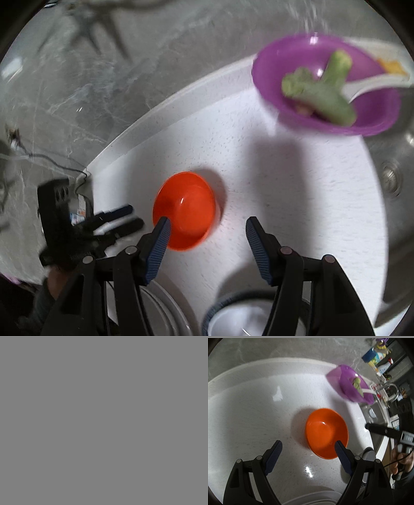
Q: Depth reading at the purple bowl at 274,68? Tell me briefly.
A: Its depth is about 18.4 cm.
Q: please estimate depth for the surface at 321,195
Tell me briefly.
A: It's 15.1 cm away.
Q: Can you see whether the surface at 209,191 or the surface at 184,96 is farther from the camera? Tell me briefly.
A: My answer is the surface at 184,96.
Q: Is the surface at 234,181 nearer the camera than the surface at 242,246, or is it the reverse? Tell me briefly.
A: The nearer one is the surface at 242,246.
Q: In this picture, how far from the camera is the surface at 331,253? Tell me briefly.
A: 12.1 cm or so.
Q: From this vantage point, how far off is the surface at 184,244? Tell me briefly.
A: It's 19.6 cm away.
